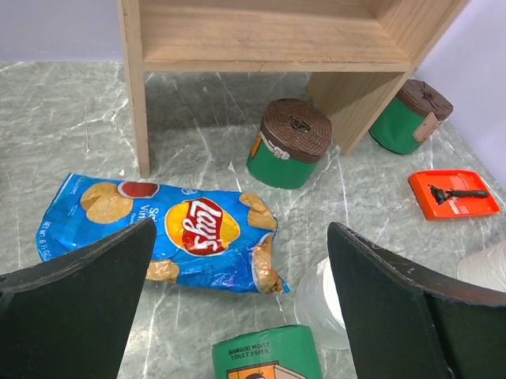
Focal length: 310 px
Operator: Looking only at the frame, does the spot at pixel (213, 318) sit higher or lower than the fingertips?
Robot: Lower.
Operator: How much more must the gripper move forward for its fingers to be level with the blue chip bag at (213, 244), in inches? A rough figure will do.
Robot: 4 inches.
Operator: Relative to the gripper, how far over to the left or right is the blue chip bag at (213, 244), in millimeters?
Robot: Left 42 millimeters.
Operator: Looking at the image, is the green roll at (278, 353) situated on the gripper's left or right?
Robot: Right.
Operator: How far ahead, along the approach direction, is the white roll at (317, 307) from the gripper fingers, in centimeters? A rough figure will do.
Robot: 5 centimeters.
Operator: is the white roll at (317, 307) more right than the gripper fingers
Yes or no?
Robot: Yes.
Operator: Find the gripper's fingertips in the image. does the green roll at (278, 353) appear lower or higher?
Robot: Lower.
